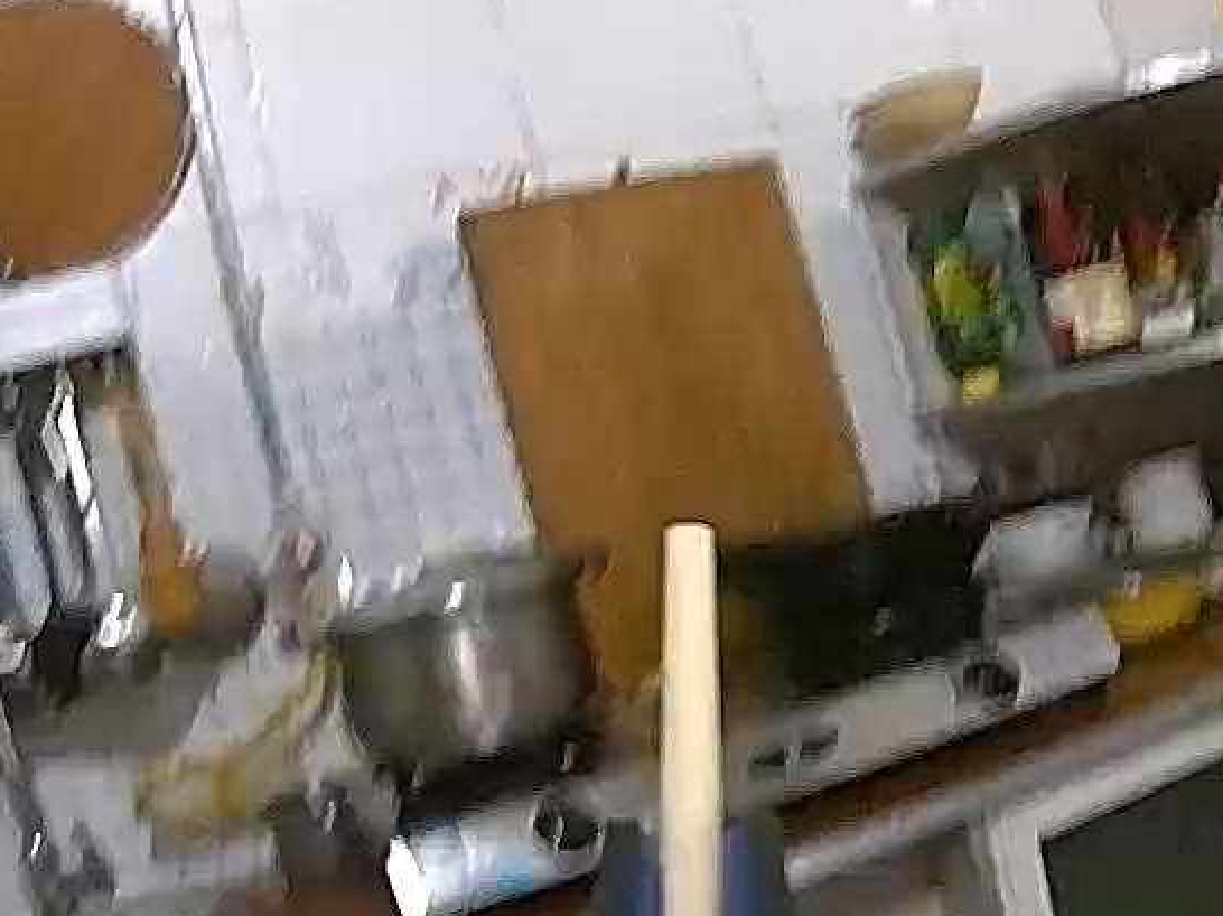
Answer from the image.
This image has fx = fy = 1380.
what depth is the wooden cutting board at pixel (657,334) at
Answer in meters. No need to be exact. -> Roughly 1.69 m
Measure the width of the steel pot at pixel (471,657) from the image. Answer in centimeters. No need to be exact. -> Roughly 23 cm
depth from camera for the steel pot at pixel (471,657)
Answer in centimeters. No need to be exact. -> Roughly 121 cm
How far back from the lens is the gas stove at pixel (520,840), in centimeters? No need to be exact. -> Roughly 110 cm
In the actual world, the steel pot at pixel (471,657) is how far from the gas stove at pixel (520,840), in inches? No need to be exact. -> Roughly 7 in
